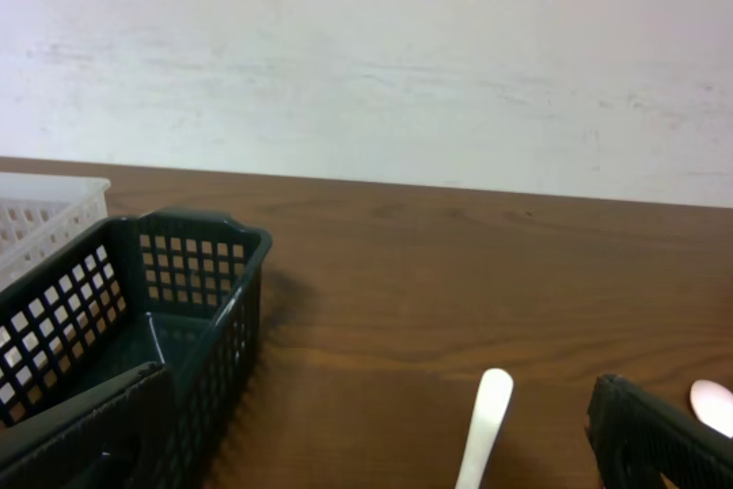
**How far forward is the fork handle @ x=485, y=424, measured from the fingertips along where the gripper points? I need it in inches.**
About 5.6 inches.

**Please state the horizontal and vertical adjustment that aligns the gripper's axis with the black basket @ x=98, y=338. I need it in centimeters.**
20.1 centimeters left, then 12.1 centimeters down.

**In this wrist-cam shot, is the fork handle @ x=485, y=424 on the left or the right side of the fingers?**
Right.

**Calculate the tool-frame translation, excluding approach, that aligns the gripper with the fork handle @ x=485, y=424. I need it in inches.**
2.7 inches right, then 6.2 inches down.

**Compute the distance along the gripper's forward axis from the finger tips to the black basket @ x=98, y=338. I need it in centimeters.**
About 18.2 centimeters.

